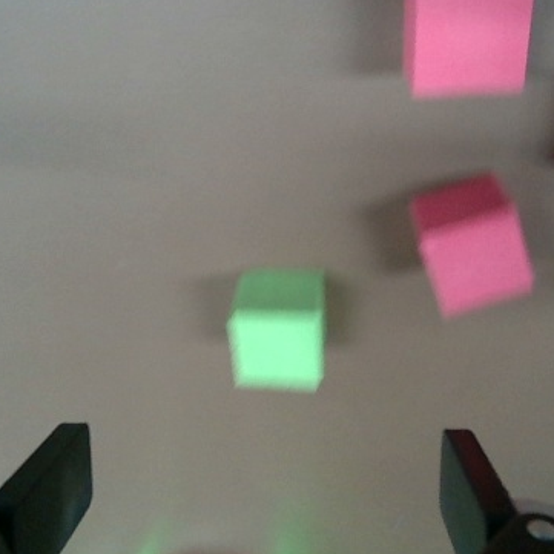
Turn the image upside down: which of the deep pink foam cube located at 468,223 or the pink block located at 468,19 would now appear higher?
The deep pink foam cube.

Would an arrow drawn from the gripper pointing toward the pink block located at 468,19 aim to the left or right?
Right.

Suppose two copies of the pink block located at 468,19 slid sideways at the same speed in opposite directions. Which way, left or right, is the one that exits the photo first going?
Right.

If I slice the image with a vertical cut through the gripper, which piece, left or right, would contain the deep pink foam cube located at 468,223?
Right.

